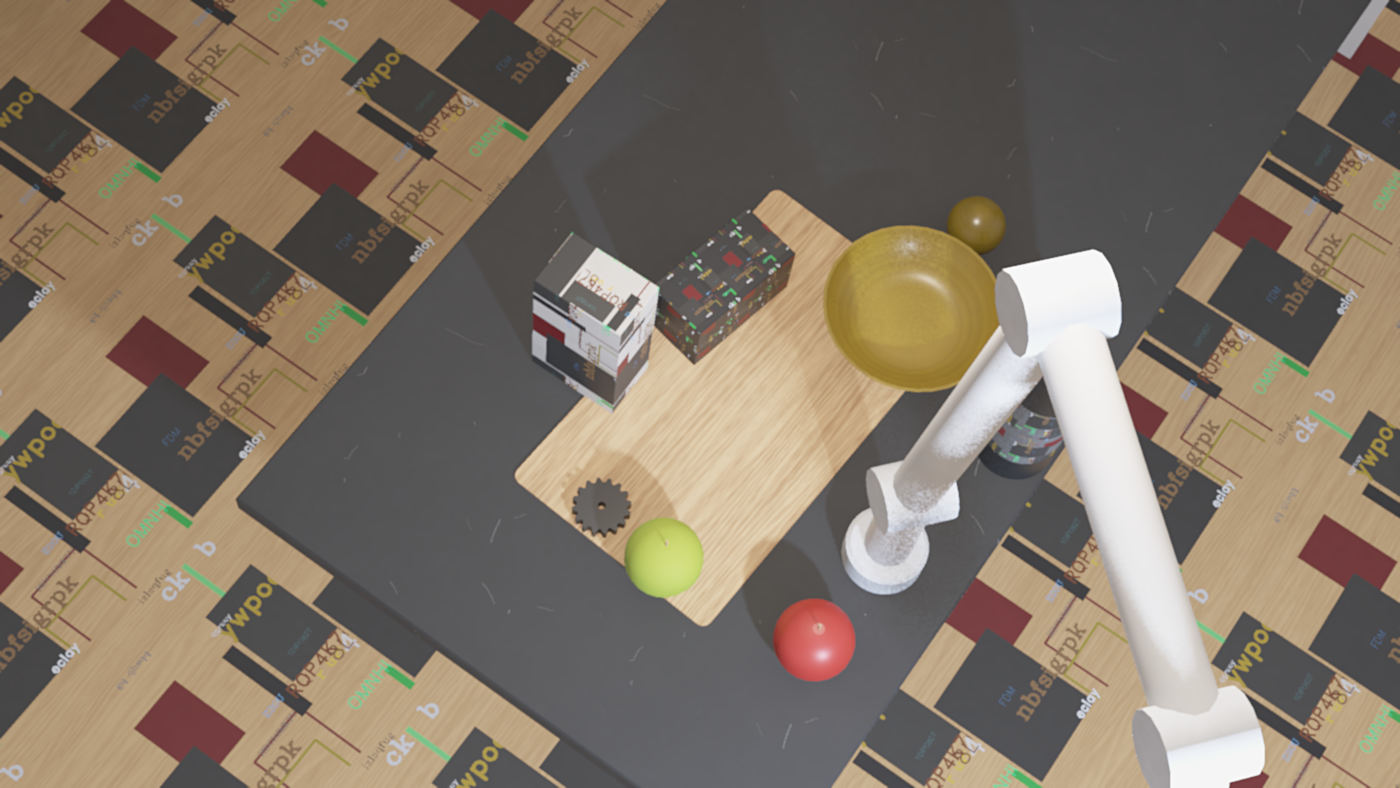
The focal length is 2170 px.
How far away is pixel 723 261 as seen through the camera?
1.995 m

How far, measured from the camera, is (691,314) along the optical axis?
1971 millimetres

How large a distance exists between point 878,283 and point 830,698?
410 mm

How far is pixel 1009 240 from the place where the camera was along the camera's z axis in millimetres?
2112

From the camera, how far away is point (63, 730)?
247.5 cm

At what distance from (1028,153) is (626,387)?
48.4cm

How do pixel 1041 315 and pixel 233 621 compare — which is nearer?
pixel 1041 315

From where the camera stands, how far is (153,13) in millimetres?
2855

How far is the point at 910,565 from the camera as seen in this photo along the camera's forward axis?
1.934 metres

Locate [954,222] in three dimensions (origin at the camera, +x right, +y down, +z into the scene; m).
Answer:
(0.242, -0.163, 2.066)

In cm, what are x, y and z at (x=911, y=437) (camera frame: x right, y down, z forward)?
(19.7, 4.0, 202.2)

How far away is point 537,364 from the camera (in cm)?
201.6

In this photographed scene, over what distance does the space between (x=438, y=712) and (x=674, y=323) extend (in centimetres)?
73.4

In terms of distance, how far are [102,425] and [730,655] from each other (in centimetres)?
104.2

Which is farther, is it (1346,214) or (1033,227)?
(1346,214)

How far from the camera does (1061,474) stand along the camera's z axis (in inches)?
106.25

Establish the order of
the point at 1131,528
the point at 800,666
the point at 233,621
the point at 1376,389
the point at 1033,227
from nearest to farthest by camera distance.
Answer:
the point at 1131,528
the point at 800,666
the point at 1033,227
the point at 233,621
the point at 1376,389
